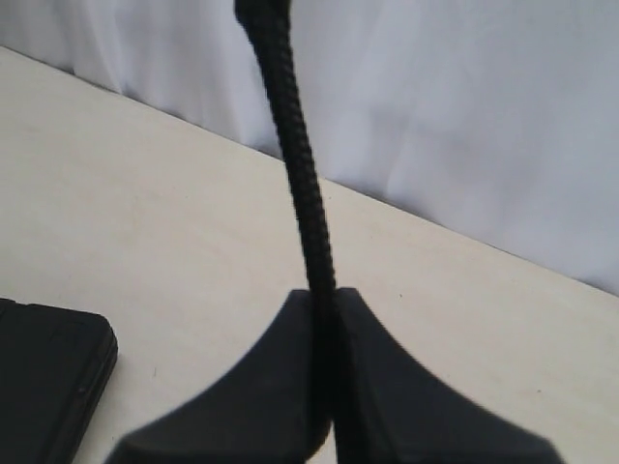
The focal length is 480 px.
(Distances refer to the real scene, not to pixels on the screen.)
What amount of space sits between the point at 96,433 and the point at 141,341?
8.0 centimetres

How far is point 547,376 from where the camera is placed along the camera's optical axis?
461mm

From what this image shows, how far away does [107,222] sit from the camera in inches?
20.27

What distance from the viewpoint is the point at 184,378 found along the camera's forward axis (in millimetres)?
405

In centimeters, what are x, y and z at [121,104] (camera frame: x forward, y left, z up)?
(67.4, 26.3, 15.2)

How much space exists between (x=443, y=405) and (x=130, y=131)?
0.635 m

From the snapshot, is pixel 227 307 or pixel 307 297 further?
pixel 227 307

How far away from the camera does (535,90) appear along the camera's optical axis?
44.6 centimetres

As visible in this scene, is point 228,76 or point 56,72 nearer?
point 228,76

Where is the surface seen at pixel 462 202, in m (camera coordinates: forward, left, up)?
(0.563, -0.181, 0.012)

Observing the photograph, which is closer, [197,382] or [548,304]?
[197,382]

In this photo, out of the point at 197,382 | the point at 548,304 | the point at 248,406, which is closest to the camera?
the point at 248,406

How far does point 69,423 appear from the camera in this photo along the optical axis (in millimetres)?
317

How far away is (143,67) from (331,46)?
0.282m

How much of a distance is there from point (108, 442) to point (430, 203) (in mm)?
417

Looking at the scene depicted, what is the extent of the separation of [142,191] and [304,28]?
25.9 cm

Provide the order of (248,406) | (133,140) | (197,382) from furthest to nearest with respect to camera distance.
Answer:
(133,140)
(197,382)
(248,406)

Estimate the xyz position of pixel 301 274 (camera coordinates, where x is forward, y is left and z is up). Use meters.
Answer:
(0.504, 0.008, -0.065)

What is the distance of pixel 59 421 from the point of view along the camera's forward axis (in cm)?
31.1

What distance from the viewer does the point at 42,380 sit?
0.326m

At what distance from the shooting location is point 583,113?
0.440 m

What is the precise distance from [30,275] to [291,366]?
0.459 meters

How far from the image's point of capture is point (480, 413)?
0.211 feet
